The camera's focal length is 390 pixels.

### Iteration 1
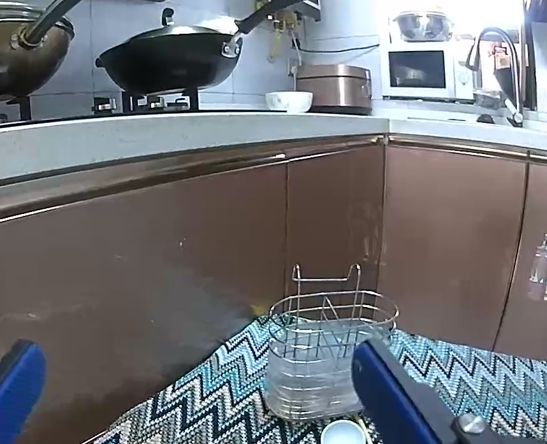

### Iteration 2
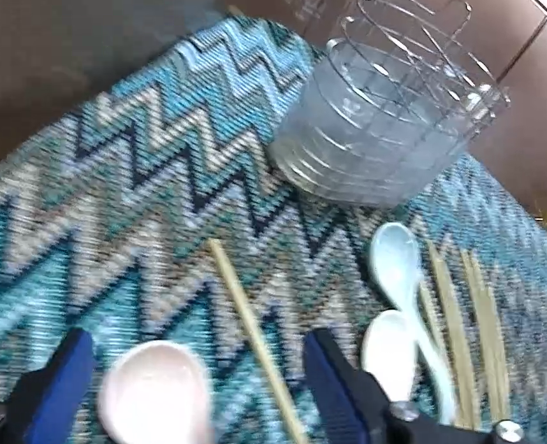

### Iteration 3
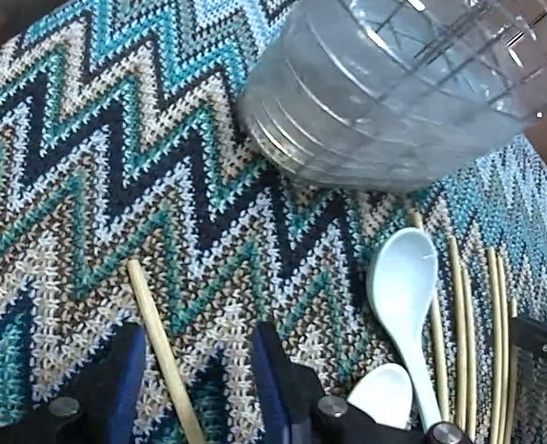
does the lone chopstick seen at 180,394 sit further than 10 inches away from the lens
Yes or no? no
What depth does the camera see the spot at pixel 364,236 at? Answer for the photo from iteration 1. The spot at pixel 364,236 sits about 42.5 inches away.
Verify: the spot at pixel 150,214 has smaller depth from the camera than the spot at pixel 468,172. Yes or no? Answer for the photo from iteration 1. yes
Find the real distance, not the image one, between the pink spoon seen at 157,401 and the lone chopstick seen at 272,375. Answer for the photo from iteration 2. Approximately 2.6 inches.
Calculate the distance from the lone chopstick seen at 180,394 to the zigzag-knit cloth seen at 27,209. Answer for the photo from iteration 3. That's roughly 3.8 inches.
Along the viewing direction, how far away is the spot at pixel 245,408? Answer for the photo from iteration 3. The spot at pixel 245,408 sits about 5.8 inches away.
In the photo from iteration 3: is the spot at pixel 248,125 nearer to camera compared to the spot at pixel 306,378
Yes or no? no
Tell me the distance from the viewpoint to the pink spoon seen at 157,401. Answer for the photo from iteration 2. That's 5.9 inches.
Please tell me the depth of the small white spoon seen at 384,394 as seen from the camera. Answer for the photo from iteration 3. 6.4 inches from the camera.
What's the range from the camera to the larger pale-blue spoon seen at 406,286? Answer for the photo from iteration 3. Maybe 7.5 inches.
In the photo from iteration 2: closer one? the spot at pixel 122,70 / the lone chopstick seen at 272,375 Pretty sure it's the lone chopstick seen at 272,375.
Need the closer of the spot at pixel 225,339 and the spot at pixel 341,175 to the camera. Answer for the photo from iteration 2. Should be the spot at pixel 225,339.
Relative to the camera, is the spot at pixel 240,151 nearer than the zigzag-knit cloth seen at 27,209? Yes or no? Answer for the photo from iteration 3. no
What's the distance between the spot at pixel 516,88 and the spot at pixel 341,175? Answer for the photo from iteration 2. Somewhere around 36.6 inches.
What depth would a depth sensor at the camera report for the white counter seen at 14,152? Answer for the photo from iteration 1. 11.0 inches from the camera.
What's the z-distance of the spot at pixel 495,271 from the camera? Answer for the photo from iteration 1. The camera is 41.2 inches from the spot at pixel 495,271.
